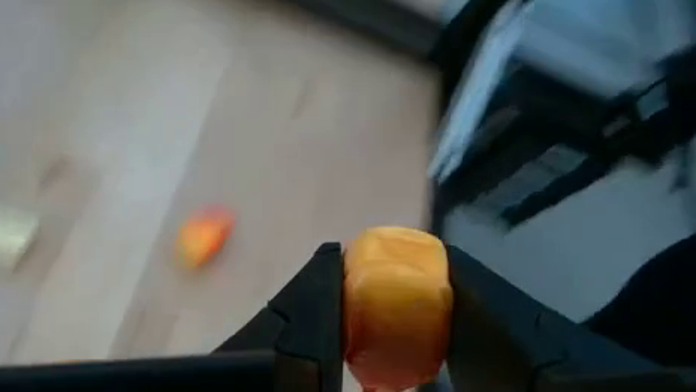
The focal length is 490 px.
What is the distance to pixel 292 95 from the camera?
0.395 meters

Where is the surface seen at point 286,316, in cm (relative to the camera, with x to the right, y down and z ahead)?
(-0.9, 1.8, 7.2)

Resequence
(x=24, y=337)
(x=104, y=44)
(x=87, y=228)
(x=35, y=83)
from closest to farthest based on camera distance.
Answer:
(x=24, y=337), (x=87, y=228), (x=35, y=83), (x=104, y=44)

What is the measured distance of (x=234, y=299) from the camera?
30.5 centimetres

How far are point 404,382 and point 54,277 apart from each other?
0.248 meters

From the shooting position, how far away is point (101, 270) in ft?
0.925

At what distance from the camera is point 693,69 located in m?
0.467

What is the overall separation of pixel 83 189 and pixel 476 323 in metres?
0.288

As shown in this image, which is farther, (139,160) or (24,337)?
(139,160)

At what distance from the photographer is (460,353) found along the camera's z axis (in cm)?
8.5

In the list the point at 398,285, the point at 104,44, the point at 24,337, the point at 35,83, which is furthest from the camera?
the point at 104,44

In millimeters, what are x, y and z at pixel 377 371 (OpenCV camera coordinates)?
(6, 34, 94)

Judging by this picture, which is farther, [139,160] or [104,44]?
[104,44]

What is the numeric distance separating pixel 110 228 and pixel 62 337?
0.066m

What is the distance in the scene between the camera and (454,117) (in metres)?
0.420

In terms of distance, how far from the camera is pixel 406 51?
0.464 m

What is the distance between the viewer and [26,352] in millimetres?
251

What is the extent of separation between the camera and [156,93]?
347mm

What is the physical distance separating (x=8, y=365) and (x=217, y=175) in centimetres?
15.8

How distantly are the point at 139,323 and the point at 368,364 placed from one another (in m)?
0.225

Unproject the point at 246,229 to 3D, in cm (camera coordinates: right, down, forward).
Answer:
(-6.9, 2.3, 32.8)

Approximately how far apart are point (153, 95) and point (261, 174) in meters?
0.096

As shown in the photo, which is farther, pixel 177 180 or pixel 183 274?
pixel 177 180
